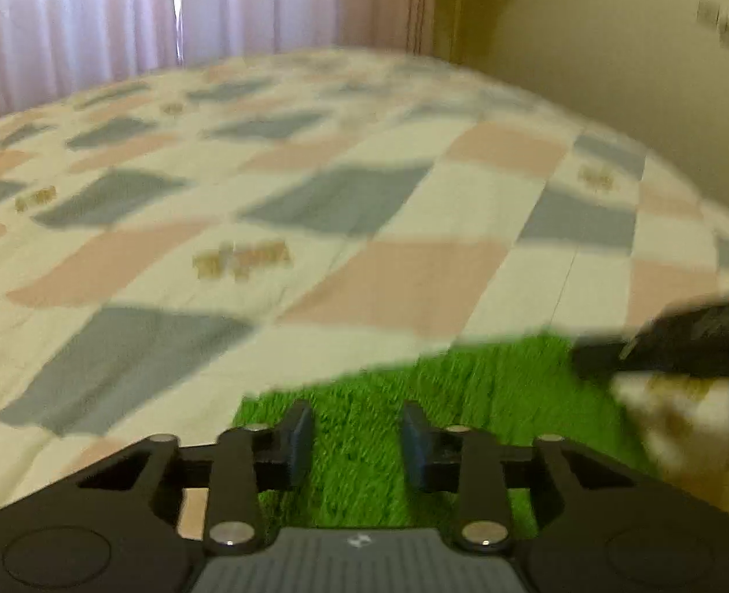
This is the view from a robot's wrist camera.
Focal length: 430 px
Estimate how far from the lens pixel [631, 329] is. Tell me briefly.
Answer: Along the camera's viewing axis, pixel [631, 329] is 272mm out.
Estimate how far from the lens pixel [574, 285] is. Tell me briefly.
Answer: Along the camera's viewing axis, pixel [574, 285] is 316mm out.
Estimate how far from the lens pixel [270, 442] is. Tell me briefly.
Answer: Along the camera's viewing axis, pixel [270, 442] is 102mm out.
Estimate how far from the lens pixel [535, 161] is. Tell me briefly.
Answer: Along the camera's viewing axis, pixel [535, 161] is 465mm out.
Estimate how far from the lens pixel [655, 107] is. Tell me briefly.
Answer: Along the camera's viewing axis, pixel [655, 107] is 1234mm out.
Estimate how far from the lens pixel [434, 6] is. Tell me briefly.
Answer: Along the camera's viewing axis, pixel [434, 6] is 1613mm out.
